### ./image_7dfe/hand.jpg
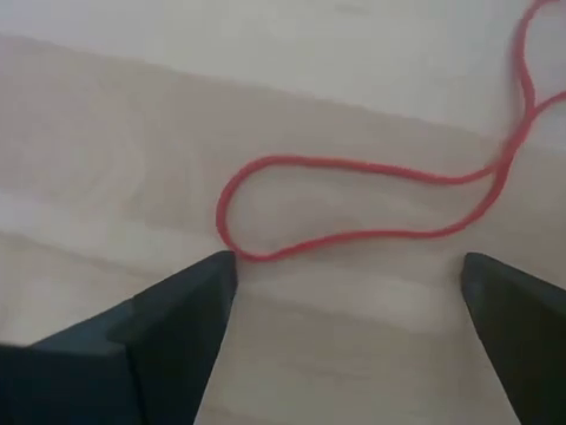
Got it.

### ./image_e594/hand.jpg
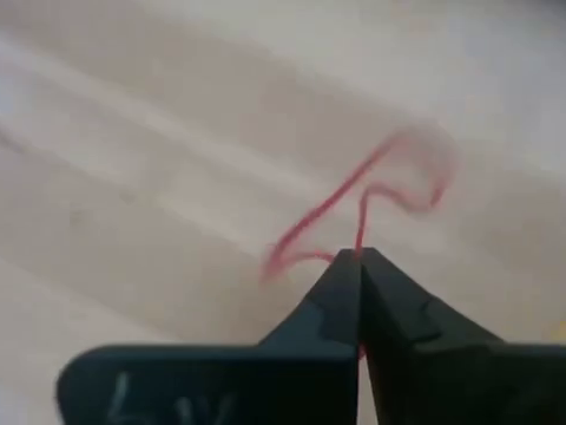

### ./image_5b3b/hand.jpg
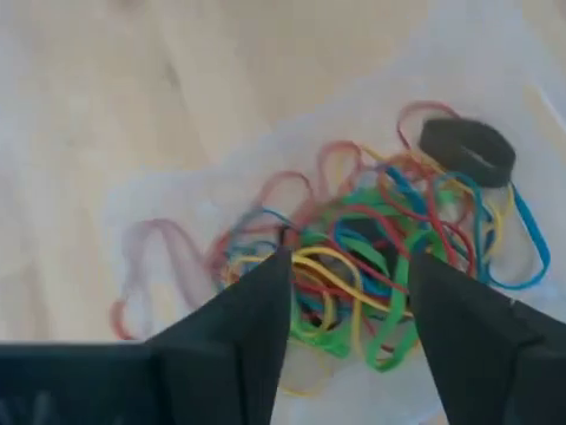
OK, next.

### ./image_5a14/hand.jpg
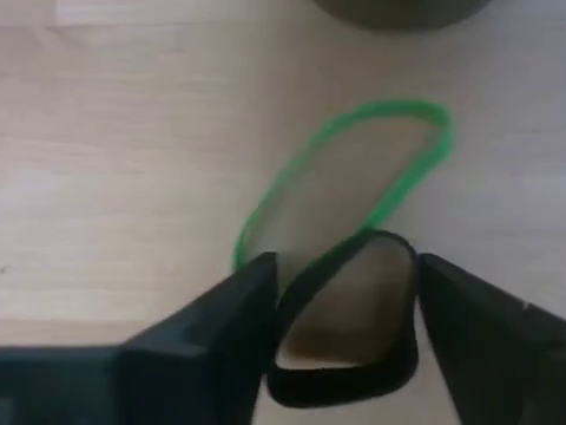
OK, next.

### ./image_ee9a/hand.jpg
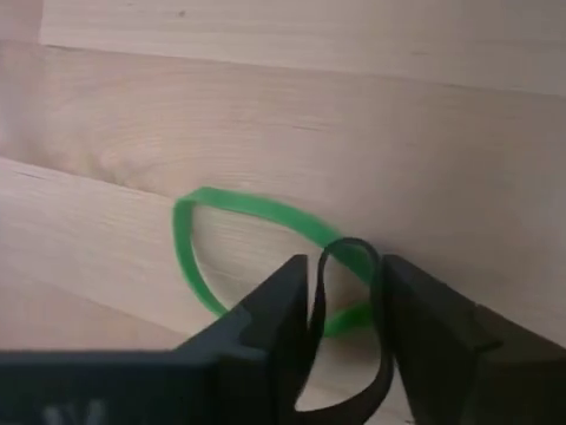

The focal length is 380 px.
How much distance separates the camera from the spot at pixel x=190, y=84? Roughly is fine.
0.13 m
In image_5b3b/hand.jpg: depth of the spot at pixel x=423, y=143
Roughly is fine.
0.21 m
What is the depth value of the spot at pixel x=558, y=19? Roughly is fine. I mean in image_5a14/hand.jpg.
0.11 m
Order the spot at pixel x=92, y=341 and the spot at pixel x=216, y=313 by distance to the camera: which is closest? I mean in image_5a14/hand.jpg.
The spot at pixel x=216, y=313
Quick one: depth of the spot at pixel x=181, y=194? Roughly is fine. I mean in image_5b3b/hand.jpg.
0.26 m
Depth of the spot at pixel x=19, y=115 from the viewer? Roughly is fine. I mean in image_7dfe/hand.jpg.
0.11 m
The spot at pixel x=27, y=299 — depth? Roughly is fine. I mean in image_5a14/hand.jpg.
0.13 m
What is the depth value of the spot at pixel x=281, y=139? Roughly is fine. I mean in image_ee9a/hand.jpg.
0.12 m
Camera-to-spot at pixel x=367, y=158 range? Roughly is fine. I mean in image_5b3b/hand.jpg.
0.23 m
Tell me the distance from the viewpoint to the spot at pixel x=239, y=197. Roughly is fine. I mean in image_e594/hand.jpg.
0.17 m
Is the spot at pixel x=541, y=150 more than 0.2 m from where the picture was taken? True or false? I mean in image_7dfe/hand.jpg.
False
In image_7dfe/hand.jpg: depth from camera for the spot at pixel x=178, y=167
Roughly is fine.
0.10 m
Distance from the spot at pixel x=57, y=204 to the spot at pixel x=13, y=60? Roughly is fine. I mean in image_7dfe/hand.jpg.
0.04 m
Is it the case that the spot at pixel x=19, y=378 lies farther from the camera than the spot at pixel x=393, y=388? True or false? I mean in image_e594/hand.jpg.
True
